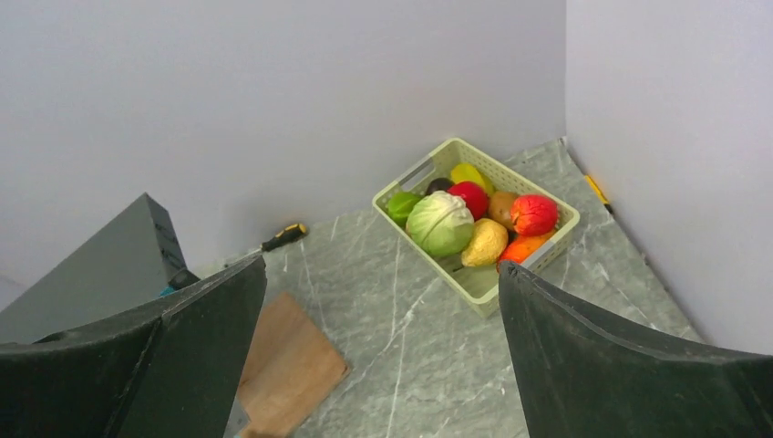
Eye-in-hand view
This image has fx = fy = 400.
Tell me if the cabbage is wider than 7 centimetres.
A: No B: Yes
B
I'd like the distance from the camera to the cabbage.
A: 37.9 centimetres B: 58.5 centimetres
B
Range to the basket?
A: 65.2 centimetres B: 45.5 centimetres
A
